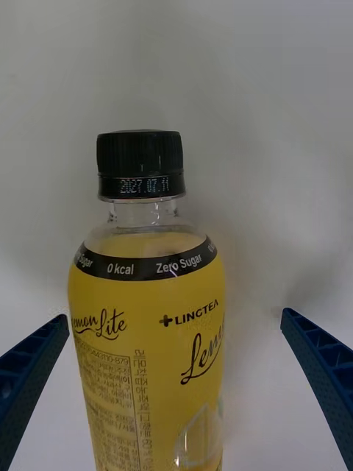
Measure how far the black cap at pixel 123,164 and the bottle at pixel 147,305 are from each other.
4.5 centimetres

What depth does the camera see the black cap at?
9.3 centimetres

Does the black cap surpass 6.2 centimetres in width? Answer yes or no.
No

